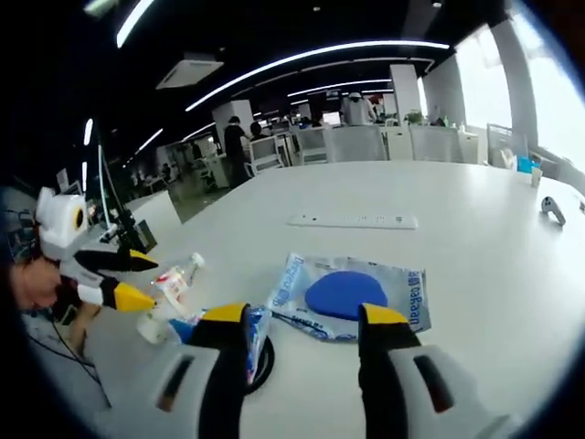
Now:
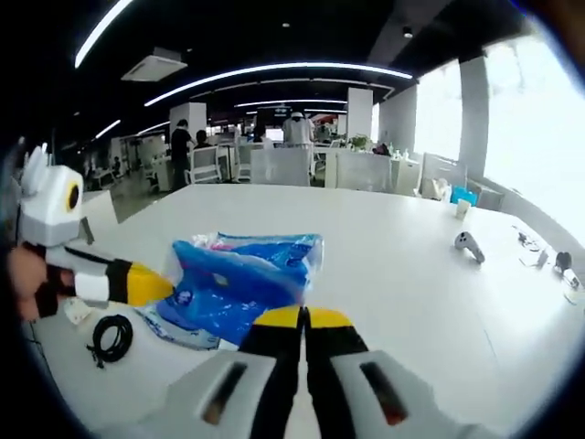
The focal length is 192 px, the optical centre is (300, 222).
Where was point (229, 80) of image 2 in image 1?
[269, 73]
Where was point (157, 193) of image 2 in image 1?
[216, 190]
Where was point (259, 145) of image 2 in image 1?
[320, 129]
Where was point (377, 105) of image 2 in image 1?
[421, 80]
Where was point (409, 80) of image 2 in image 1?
[447, 50]
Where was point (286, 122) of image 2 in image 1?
[345, 103]
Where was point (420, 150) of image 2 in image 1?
[473, 122]
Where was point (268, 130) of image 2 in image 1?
[325, 114]
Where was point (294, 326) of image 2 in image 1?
on the gripper
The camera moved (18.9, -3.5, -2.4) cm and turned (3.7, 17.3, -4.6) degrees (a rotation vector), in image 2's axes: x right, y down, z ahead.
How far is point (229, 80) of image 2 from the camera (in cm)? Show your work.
Same point in image 1: (269, 73)
Lens distortion: too large to triangulate
Depth by eye ≈ 386.5 cm
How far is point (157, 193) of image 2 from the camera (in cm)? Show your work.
Same point in image 1: (216, 190)
Lens distortion: too large to triangulate
Depth by eye ≈ 351.7 cm
